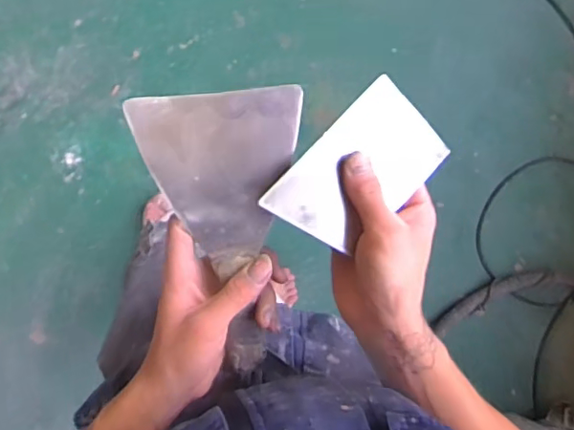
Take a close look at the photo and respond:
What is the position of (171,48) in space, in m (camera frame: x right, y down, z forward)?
(-0.301, -0.437, 1.469)

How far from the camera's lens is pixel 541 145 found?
1.50 metres

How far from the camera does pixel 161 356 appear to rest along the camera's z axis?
393mm

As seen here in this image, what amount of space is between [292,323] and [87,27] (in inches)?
45.47

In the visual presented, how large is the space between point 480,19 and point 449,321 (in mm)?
818

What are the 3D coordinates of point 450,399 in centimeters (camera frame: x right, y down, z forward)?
(12.0, 13.6, 40.8)

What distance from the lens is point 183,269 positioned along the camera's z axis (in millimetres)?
406

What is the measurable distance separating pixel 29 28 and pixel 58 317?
0.73 metres

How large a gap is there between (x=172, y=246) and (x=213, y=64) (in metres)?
1.16

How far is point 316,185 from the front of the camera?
1.251ft

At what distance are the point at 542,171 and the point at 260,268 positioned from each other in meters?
1.32

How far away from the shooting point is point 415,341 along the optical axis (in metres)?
0.39

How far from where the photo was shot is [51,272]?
4.676 feet

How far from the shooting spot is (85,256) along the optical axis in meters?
1.43

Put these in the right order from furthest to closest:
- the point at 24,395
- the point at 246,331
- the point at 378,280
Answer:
the point at 24,395, the point at 246,331, the point at 378,280

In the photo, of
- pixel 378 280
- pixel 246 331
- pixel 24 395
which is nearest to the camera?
pixel 378 280

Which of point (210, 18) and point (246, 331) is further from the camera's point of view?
point (210, 18)

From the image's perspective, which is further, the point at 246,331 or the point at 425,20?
the point at 425,20

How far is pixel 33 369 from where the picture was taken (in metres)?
1.41

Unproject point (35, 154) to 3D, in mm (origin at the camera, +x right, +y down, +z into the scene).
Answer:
(-642, -155, 1441)

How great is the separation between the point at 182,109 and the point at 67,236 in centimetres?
117.6

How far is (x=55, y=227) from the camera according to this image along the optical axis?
1439 mm

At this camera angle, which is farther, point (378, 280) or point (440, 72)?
point (440, 72)
